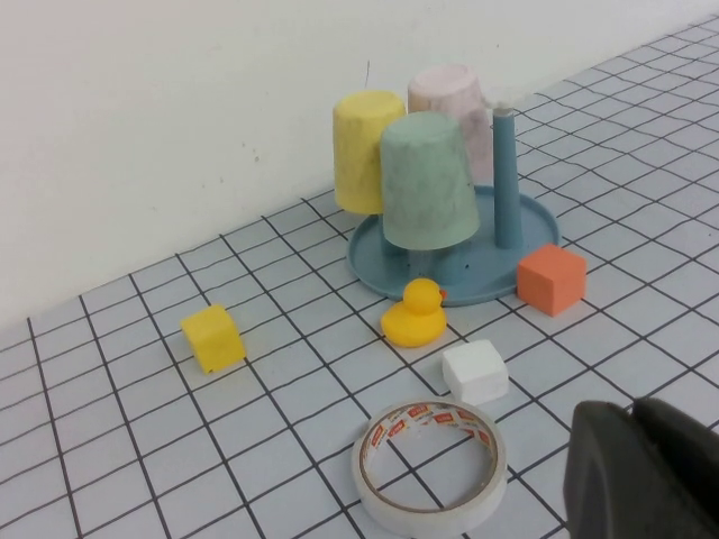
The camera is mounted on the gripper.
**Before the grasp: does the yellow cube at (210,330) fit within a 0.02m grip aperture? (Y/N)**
N

